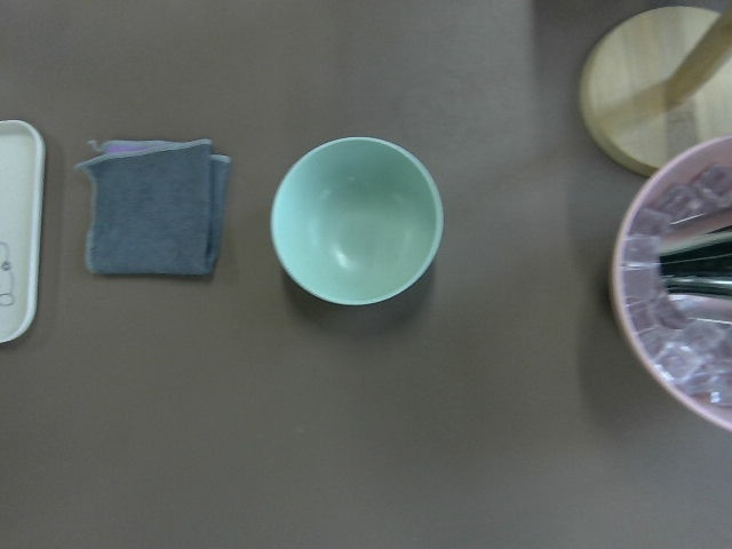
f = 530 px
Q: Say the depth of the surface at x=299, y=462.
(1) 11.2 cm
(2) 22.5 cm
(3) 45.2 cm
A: 3
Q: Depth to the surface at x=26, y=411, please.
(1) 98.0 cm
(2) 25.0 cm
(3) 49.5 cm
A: 3
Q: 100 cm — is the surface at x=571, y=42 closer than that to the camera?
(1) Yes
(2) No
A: 1
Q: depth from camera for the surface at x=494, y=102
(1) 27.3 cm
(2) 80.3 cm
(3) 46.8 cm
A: 3
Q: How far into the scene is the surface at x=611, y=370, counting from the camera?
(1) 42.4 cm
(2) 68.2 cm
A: 1
